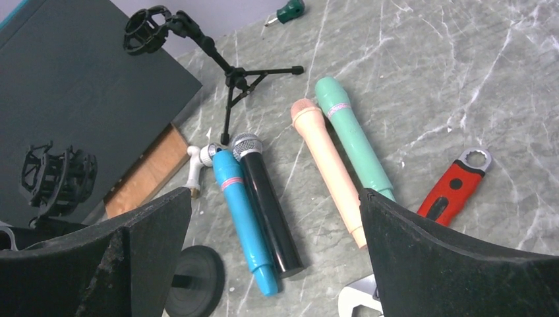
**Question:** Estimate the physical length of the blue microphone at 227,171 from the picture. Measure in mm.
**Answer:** 233 mm

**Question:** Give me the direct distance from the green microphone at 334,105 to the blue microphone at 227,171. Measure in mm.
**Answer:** 191 mm

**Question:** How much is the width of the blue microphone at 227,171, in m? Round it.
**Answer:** 0.03 m

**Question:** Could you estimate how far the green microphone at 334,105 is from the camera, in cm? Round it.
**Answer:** 41 cm

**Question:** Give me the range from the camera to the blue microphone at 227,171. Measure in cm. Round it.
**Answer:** 45 cm

